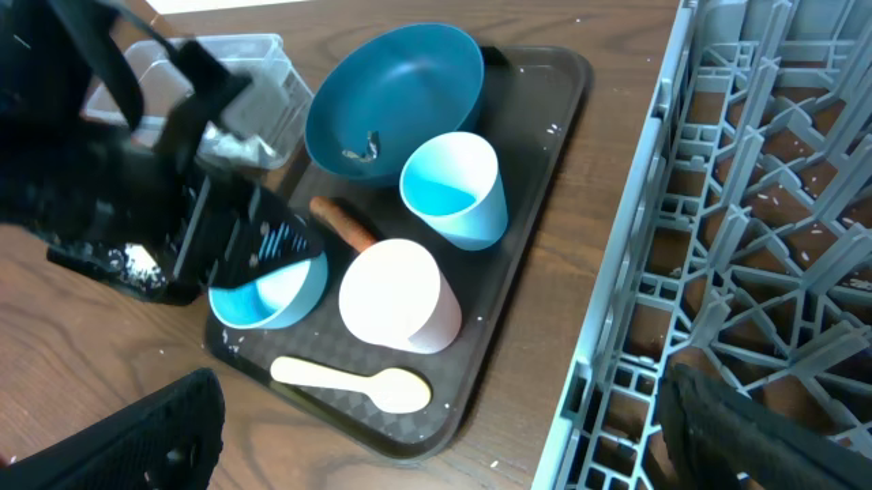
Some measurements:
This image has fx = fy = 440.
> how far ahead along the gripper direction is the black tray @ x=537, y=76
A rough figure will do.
0.41 m
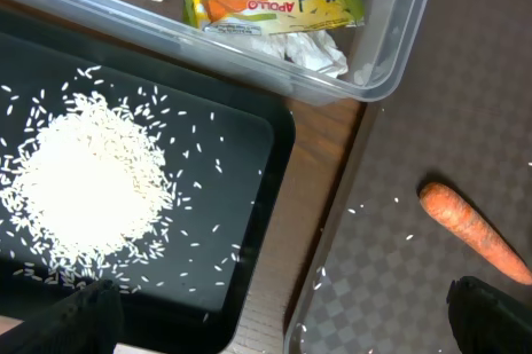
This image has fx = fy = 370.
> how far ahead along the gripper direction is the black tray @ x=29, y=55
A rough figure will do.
0.21 m
